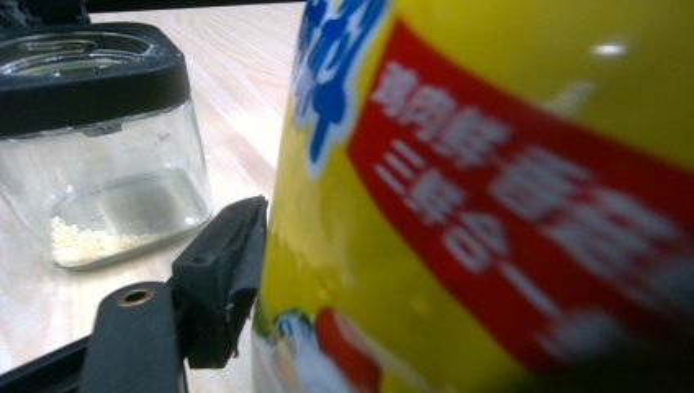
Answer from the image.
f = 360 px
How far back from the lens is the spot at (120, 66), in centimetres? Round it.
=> approx. 12 cm
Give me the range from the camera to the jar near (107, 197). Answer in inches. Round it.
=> approx. 6 in
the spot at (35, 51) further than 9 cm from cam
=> yes
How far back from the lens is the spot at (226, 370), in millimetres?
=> approx. 122 mm
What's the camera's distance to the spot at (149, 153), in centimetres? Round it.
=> approx. 14 cm
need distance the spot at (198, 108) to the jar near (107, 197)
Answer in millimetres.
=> approx. 160 mm
